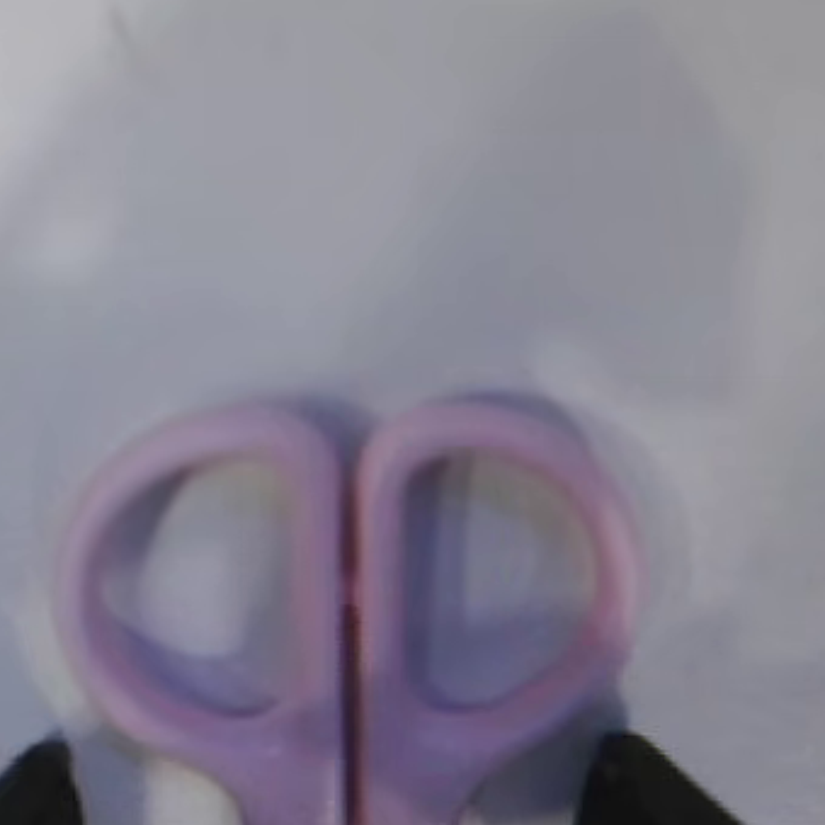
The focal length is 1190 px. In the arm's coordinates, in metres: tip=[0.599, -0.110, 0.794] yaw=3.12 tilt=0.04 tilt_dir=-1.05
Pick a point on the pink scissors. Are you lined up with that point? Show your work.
Pink scissors: pixel (353, 690)
Going straight down, the gripper lands at: (324, 770)
Gap right in the picture ≈ 0.003 m
Gap up in the picture ≈ 0.012 m
Picture right, in the arm's axes = (cos(yaw), sin(yaw)) = (cos(3.12), sin(3.12)) = (-1.000, 0.022)
Picture up, in the arm's axes = (-sin(yaw), cos(yaw)) = (-0.022, -1.000)
Move = gap right * picture right + gap up * picture up = 0.003 * (-1.000, 0.022) + 0.012 * (-0.022, -1.000) = (-0.003, -0.012) m
Target = tip + move = (0.599, -0.110) + (-0.003, -0.012) = (0.596, -0.122) m
Distance to move = sqrt((-0.003)^2 + (-0.012)^2) = 0.012 m
Lined up (within 0.02 m)? 0.012 < 0.02, so yes
